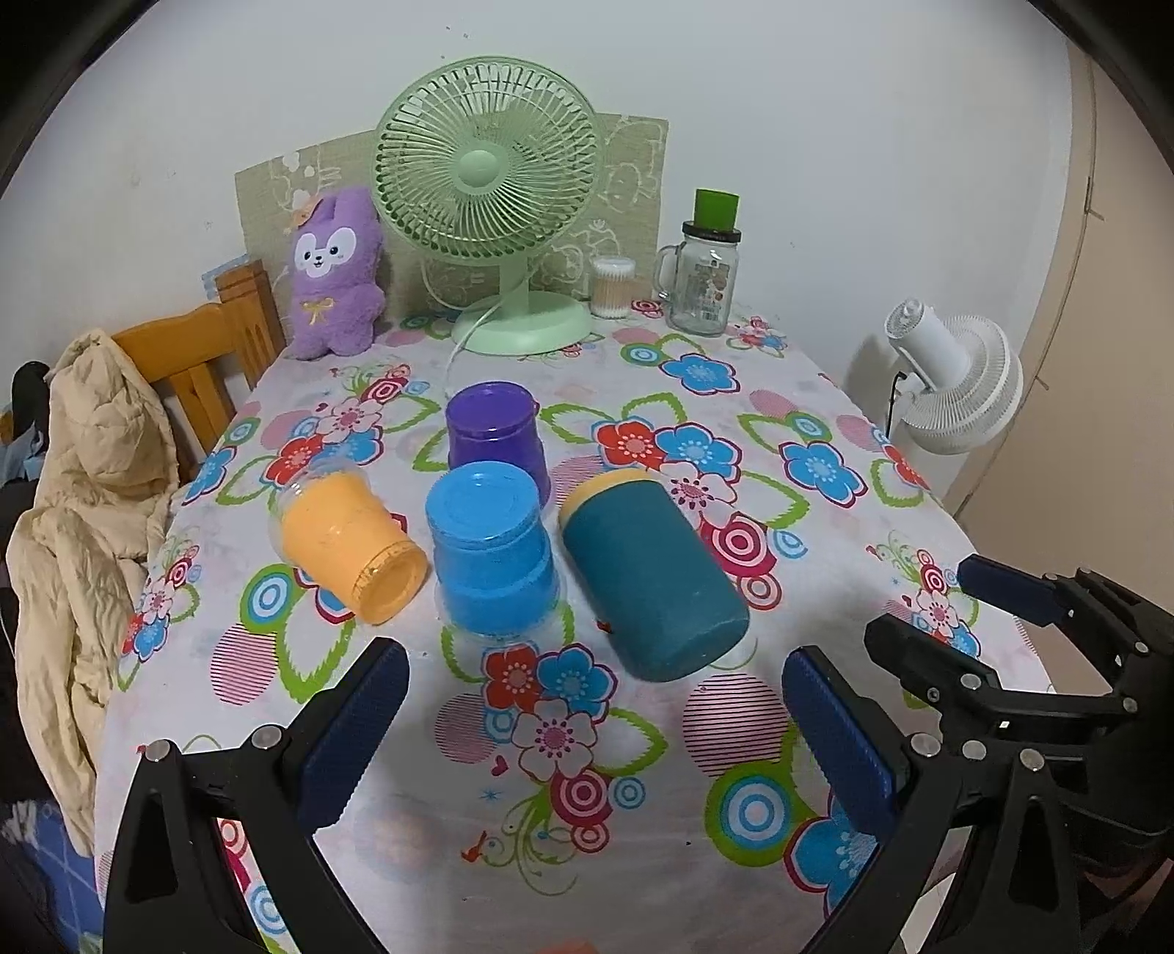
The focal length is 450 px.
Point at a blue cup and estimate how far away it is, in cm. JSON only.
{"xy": [492, 555], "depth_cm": 19.3}
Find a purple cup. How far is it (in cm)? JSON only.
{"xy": [500, 437], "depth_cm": 24.4}
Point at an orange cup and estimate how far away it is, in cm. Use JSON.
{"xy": [349, 547], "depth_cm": 21.2}
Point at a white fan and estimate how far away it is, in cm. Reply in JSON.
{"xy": [954, 386], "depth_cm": 56.4}
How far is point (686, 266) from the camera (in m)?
0.478
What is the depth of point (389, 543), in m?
0.220
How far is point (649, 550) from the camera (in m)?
0.213
